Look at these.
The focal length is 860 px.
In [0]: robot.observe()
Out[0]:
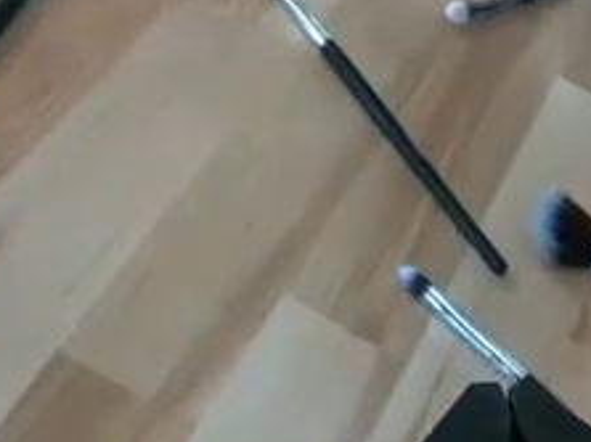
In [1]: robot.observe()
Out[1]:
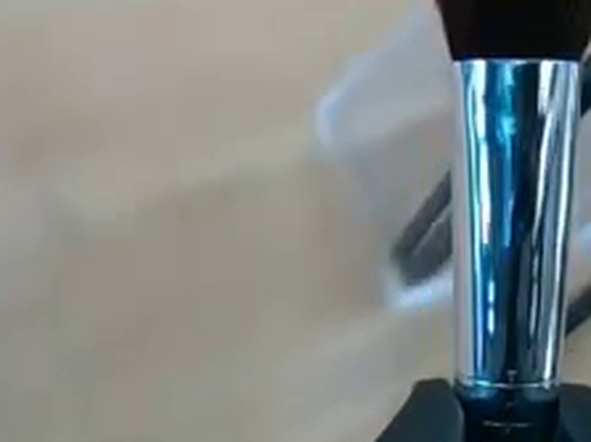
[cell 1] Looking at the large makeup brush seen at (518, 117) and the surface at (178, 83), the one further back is the surface at (178, 83).
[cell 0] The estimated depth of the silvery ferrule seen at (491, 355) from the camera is 26.6 centimeters.
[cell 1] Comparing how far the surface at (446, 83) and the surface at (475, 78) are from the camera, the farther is the surface at (446, 83).
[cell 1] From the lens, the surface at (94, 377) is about 18.0 centimeters away.
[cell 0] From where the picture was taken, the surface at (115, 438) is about 23.7 centimeters away.
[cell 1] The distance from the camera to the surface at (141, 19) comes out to 20.3 centimeters.
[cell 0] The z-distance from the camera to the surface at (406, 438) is 24.9 centimeters.
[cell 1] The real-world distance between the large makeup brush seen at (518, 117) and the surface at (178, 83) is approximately 12.7 centimeters.
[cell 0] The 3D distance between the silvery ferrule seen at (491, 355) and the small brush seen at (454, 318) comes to 1.7 centimeters.
